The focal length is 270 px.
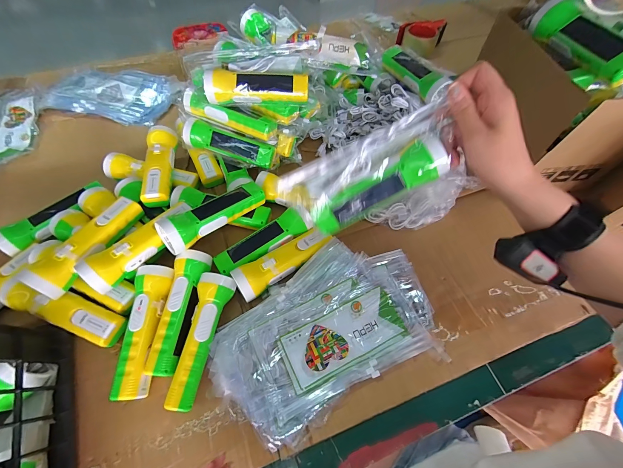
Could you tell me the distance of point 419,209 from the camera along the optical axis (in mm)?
454

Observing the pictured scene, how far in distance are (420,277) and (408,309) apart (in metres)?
0.075

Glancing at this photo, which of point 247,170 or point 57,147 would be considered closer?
point 247,170

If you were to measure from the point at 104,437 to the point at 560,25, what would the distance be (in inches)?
33.40

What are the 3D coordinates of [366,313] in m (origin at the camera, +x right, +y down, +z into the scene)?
(0.080, 0.115, 0.396)

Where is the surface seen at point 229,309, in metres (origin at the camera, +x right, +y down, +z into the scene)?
(-0.124, 0.113, 0.408)

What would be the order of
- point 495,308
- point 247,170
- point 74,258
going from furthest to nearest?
point 247,170
point 495,308
point 74,258

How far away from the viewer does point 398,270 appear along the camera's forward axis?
0.440 meters

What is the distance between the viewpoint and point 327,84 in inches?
22.72

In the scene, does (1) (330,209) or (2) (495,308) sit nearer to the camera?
(1) (330,209)

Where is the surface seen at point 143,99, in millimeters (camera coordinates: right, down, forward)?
(-400, -318, 644)

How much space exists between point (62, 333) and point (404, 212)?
53.9 centimetres

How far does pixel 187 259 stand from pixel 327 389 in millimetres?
264

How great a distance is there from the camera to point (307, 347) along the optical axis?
1.206 feet

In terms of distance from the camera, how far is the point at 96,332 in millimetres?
359

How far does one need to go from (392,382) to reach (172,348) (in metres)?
0.295

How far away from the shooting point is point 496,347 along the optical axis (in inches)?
15.26

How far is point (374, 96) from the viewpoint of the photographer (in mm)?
585

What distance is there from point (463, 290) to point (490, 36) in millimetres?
477

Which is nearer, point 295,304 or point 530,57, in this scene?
point 295,304

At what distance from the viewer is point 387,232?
487mm

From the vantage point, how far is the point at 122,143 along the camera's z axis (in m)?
0.587

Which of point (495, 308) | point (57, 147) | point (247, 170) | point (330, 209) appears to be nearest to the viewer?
point (330, 209)
